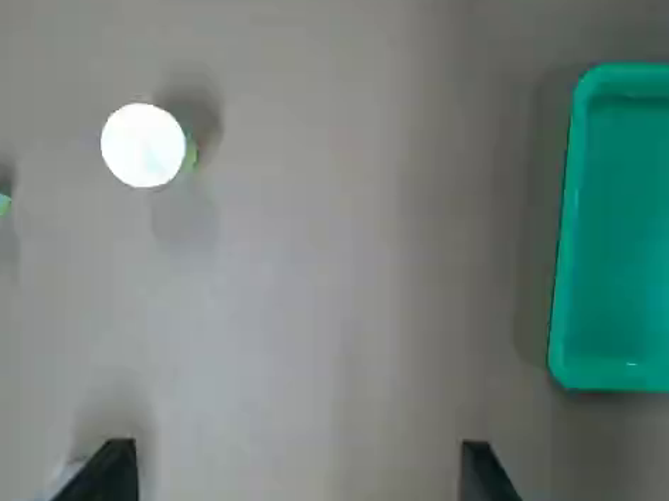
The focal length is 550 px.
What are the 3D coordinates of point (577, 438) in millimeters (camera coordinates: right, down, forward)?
(275, 213, 613)

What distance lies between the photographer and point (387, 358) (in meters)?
0.607

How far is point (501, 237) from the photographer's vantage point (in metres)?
0.590

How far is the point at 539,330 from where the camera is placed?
0.601 m

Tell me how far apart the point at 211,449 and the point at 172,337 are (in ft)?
0.454

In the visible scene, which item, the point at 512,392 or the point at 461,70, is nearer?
the point at 461,70

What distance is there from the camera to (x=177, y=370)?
2.007 feet

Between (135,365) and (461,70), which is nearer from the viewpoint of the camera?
(461,70)

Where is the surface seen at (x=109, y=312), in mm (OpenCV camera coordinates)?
(-250, 69, 606)

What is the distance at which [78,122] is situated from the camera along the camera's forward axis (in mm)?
584

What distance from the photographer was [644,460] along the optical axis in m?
0.615

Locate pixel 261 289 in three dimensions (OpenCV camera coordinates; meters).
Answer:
(-0.080, 0.043, 0.601)

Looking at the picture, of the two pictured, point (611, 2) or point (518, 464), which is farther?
point (518, 464)

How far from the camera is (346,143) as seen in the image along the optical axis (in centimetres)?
58.2

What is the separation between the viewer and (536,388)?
60.8 centimetres

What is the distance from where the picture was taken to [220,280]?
23.62 inches

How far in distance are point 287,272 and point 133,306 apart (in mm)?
175

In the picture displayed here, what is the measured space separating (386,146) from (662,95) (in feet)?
0.925

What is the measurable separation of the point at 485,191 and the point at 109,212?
1.323ft

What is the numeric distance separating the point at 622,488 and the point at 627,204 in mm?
326

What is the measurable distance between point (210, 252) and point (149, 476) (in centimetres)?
27.4
